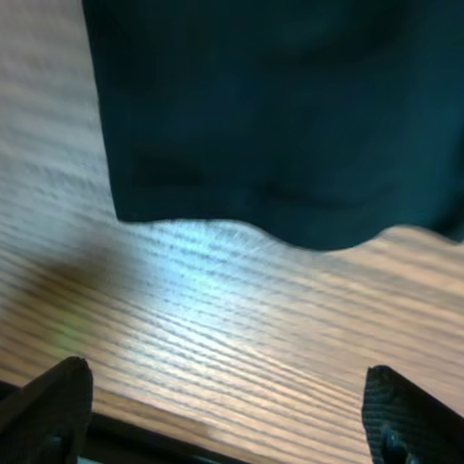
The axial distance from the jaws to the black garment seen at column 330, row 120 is 0.08 m.
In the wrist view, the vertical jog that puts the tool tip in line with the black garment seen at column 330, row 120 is 0.04 m up.
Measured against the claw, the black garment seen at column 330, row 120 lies right.
